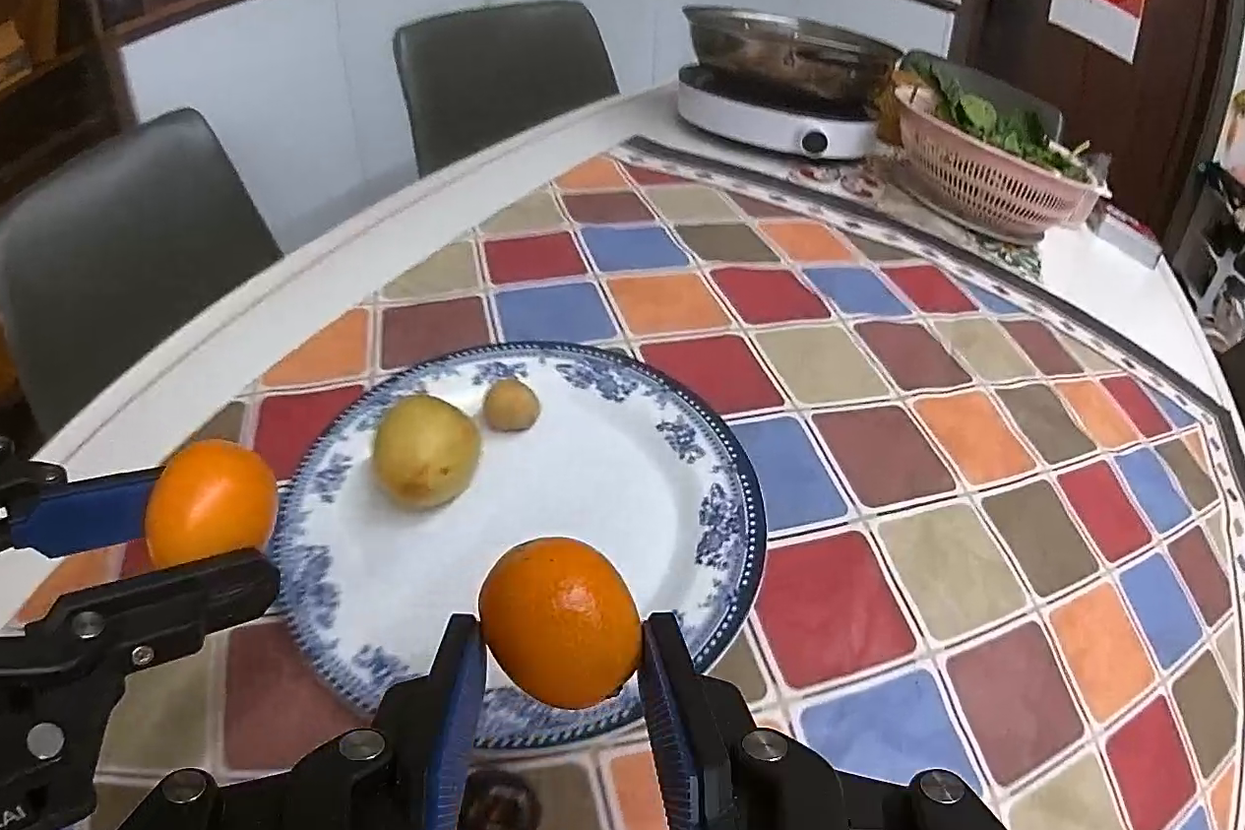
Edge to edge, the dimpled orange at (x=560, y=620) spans 1.2 inches.
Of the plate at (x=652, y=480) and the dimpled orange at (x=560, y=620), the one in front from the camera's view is the dimpled orange.
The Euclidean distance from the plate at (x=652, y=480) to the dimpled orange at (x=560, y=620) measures 6.9 inches.
